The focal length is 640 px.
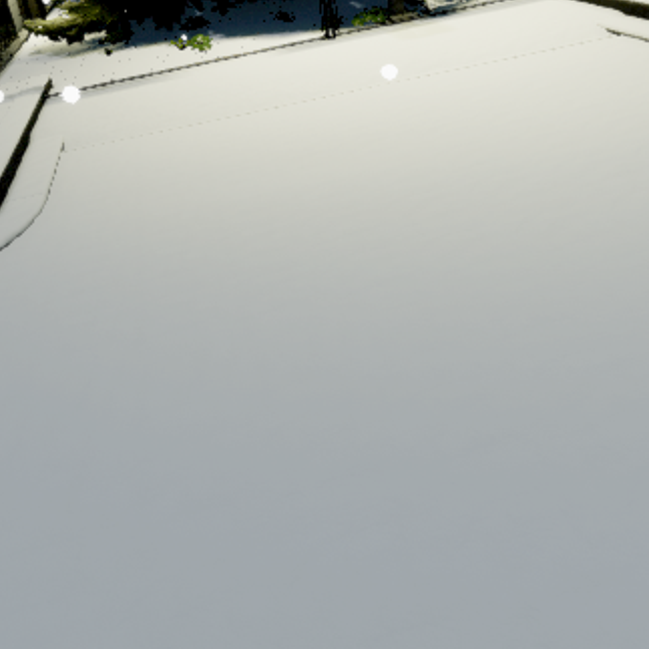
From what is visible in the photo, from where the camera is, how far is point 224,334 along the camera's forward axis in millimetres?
3759

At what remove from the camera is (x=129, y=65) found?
9082 millimetres

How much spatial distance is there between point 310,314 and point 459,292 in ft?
2.80

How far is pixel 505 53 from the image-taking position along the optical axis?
24.7 feet

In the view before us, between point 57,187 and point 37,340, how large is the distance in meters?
2.51

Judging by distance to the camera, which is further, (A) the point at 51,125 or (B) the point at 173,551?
(A) the point at 51,125

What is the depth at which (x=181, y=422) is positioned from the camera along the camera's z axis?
322 cm

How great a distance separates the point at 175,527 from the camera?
9.09 feet

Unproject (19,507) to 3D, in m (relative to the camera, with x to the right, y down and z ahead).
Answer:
(-1.37, 0.80, 2.89)

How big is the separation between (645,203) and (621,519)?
8.15 ft

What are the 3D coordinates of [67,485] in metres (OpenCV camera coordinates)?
(-1.18, 0.72, 2.97)

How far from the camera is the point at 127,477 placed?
299 centimetres

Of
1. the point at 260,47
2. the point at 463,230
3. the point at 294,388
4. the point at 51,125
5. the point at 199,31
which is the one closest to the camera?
the point at 294,388

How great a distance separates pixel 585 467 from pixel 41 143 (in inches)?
243

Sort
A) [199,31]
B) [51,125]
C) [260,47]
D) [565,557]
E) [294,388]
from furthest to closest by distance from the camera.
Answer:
[199,31]
[260,47]
[51,125]
[294,388]
[565,557]

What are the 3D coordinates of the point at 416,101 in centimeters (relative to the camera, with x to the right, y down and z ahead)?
(94, -231, 653)

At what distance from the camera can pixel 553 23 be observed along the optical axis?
313 inches

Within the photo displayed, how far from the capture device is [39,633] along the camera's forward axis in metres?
2.45

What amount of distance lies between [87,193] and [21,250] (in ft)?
3.29

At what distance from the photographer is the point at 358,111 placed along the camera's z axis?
651 centimetres

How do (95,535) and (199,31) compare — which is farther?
(199,31)

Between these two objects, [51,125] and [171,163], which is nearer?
[171,163]

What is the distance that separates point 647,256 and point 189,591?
3072 millimetres
